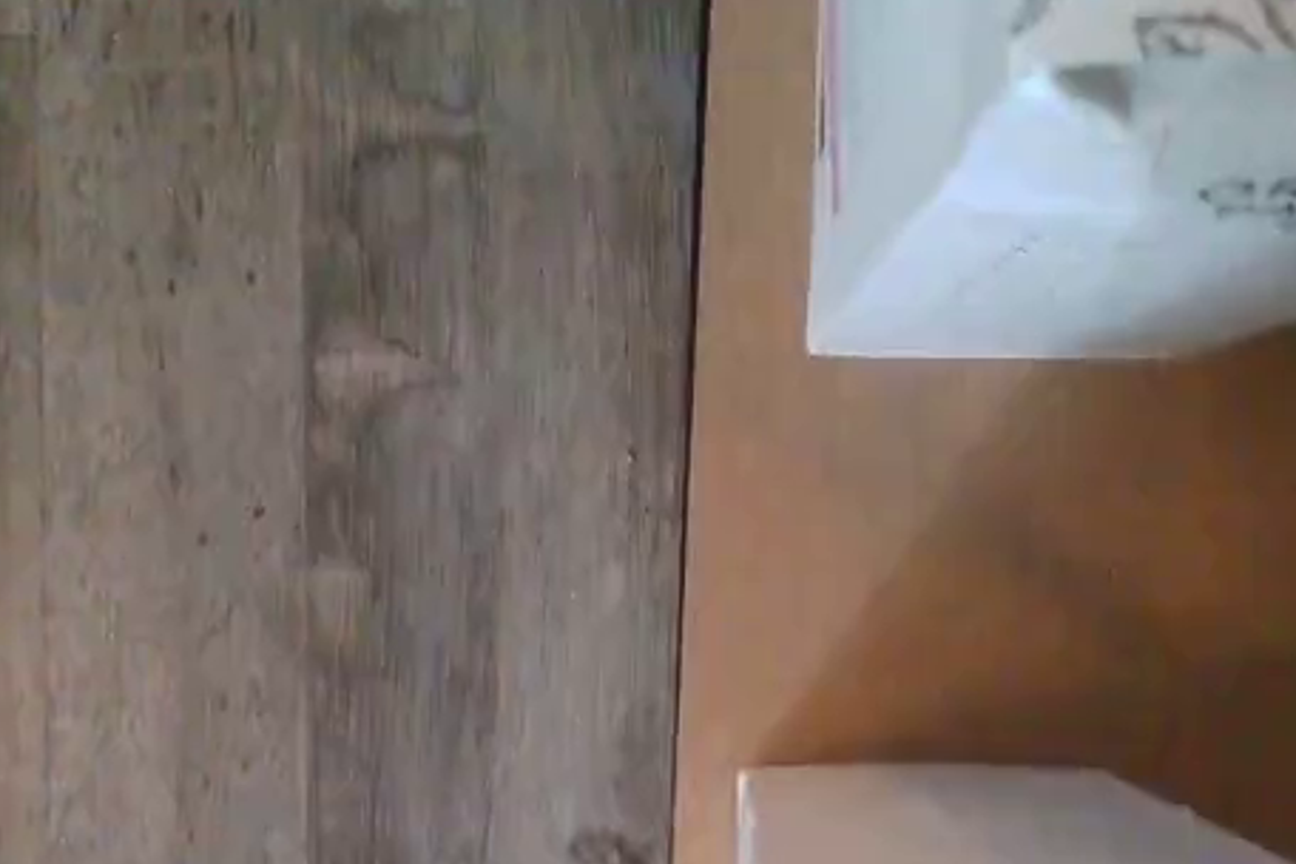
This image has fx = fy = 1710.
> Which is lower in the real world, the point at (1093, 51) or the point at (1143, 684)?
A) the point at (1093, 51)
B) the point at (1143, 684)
B
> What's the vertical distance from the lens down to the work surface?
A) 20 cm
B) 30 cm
B
